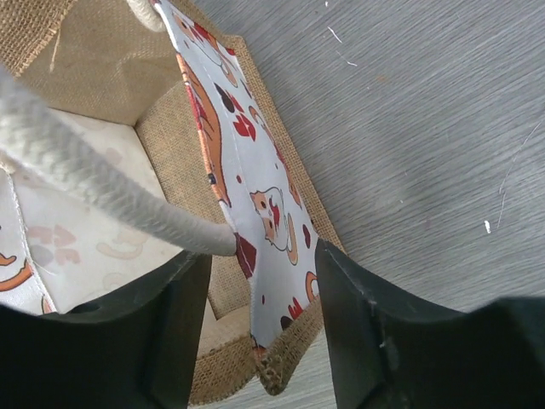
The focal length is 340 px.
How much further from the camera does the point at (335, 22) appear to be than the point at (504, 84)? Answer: 1.6 inches
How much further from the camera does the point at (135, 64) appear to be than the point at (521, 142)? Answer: 1.8 inches
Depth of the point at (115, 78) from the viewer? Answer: 9.8 inches
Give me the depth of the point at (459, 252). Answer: 8.5 inches
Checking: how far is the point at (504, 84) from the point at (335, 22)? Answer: 4.8 inches
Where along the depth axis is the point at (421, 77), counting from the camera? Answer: 8.8 inches
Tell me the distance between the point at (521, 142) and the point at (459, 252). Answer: 3.0 inches
